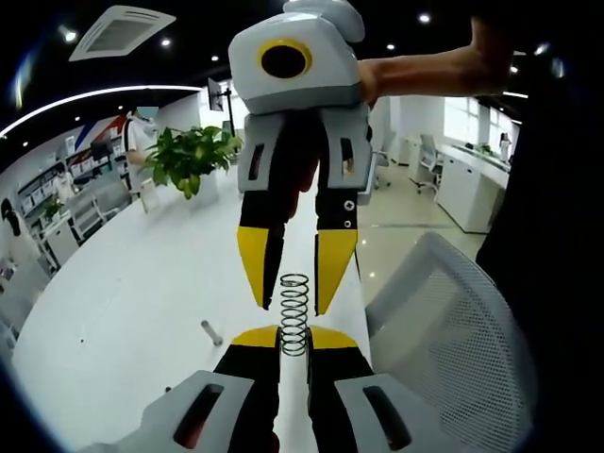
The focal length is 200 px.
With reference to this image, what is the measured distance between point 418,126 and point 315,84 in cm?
515.3

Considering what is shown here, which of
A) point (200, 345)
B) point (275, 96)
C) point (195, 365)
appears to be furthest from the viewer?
point (200, 345)

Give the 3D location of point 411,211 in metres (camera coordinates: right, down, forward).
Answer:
(1.403, -0.281, 2.142)

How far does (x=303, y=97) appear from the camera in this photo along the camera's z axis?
0.102 meters

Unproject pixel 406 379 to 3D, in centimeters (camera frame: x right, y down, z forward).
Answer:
(16.5, 21.9, 20.8)

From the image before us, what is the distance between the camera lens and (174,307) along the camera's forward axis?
0.316 m

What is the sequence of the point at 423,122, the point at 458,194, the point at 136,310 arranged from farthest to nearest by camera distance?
the point at 423,122
the point at 458,194
the point at 136,310

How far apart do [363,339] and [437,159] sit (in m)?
2.942

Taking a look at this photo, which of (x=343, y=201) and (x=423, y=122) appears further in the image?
(x=423, y=122)

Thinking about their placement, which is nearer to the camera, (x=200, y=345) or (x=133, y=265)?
(x=200, y=345)

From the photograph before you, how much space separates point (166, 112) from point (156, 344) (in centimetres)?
684.9

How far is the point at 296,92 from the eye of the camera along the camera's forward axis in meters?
0.096

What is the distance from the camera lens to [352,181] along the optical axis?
103 millimetres

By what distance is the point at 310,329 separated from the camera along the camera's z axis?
103 millimetres

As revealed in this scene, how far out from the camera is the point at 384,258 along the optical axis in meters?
1.536

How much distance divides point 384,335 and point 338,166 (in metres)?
0.288

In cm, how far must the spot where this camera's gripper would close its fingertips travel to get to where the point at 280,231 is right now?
6.2

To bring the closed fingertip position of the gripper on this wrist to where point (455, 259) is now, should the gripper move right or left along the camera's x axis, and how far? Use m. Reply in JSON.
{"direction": "right", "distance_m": 0.179}

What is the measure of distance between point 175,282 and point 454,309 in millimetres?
504

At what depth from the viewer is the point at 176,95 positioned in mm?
4088

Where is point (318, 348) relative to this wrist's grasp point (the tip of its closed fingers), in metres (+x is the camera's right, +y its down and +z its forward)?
(0.006, -0.008, -0.038)

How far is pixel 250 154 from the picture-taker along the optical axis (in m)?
0.121

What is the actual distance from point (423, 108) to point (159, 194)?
529.8 cm

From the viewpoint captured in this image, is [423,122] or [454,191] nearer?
[454,191]

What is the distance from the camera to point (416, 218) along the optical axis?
201.3cm

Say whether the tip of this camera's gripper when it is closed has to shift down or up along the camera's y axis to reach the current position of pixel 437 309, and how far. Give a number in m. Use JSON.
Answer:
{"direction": "down", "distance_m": 0.039}

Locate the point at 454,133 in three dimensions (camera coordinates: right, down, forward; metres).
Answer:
(4.064, -2.619, 3.443)
